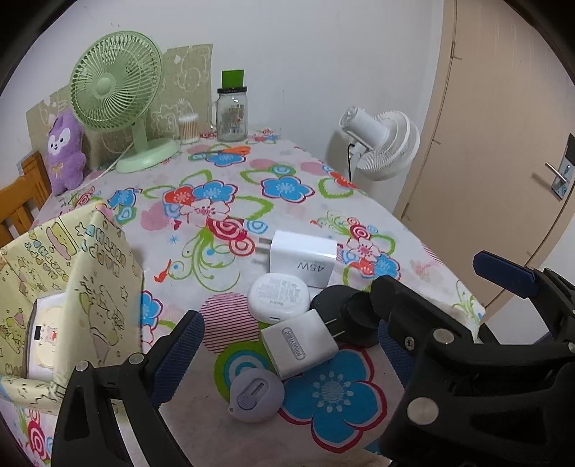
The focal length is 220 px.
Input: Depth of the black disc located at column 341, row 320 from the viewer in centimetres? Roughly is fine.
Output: ~17cm
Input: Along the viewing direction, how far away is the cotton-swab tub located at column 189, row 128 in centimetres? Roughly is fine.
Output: ~46cm
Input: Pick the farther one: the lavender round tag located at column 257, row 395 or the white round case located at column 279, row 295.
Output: The white round case
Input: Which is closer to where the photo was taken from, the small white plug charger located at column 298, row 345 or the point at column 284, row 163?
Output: The small white plug charger located at column 298, row 345
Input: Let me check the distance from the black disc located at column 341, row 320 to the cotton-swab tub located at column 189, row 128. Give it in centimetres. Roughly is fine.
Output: ~55cm
